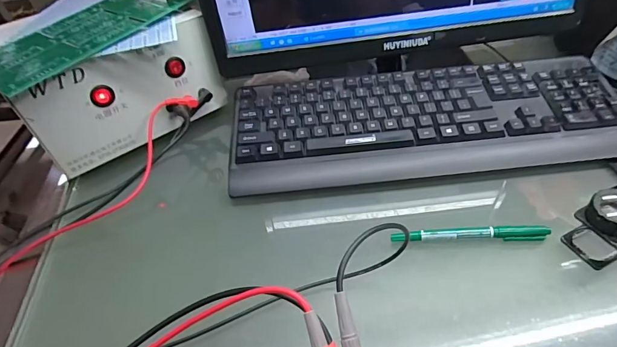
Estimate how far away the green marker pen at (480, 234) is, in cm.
36.3
